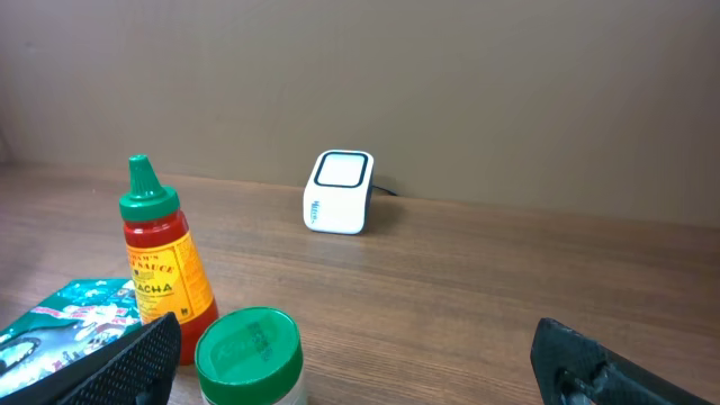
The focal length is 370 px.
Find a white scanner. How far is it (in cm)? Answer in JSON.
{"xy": [339, 189], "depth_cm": 51.5}
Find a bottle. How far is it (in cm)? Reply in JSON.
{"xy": [173, 288], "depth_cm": 28.4}
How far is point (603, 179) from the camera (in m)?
0.547
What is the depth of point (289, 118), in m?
0.641
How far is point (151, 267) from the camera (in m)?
0.273
